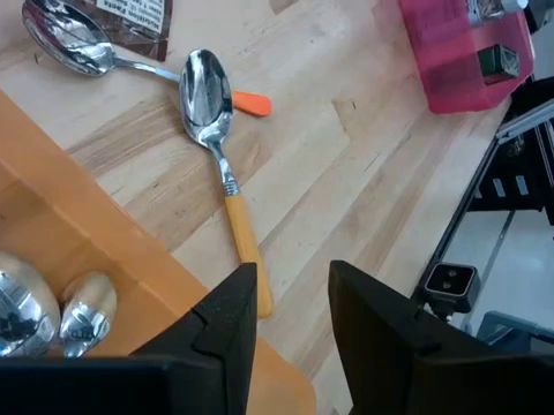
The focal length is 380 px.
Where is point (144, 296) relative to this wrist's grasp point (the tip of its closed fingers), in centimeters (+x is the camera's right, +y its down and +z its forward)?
(-8.7, 3.5, 11.6)

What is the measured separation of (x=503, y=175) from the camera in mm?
749

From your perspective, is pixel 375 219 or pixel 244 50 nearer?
pixel 244 50

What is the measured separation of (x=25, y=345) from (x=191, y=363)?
17.6 cm

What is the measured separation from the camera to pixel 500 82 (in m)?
0.444

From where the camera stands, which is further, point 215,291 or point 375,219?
point 375,219

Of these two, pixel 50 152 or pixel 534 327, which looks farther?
pixel 534 327

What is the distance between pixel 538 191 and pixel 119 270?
2.591ft

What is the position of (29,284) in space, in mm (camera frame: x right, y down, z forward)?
(-122, 38, 177)

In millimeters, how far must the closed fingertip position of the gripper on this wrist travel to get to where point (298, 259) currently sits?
203

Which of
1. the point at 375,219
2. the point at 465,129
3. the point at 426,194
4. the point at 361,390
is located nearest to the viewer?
the point at 361,390

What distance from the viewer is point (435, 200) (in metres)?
0.468

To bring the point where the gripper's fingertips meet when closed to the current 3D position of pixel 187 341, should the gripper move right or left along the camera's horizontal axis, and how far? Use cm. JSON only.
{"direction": "left", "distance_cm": 2.0}

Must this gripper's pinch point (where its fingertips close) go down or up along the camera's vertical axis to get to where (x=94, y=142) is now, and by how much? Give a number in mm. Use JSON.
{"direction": "up", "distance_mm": 58}

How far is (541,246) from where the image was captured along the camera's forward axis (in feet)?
11.062

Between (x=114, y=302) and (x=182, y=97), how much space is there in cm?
13.1

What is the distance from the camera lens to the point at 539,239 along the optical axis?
10.971 ft

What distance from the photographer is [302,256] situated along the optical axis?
31.5cm

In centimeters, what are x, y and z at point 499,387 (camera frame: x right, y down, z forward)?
(2.5, 2.0, 4.2)

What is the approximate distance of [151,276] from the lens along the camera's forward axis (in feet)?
0.751

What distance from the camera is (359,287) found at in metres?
0.086

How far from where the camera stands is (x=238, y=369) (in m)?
0.071

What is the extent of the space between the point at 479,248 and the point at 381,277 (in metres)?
2.572

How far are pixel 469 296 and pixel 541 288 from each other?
3.637 m

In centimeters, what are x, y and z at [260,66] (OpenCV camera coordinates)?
(-1.4, -11.2, 29.6)

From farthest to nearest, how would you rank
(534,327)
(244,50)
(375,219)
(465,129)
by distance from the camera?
(534,327), (465,129), (375,219), (244,50)

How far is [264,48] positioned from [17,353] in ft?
0.857
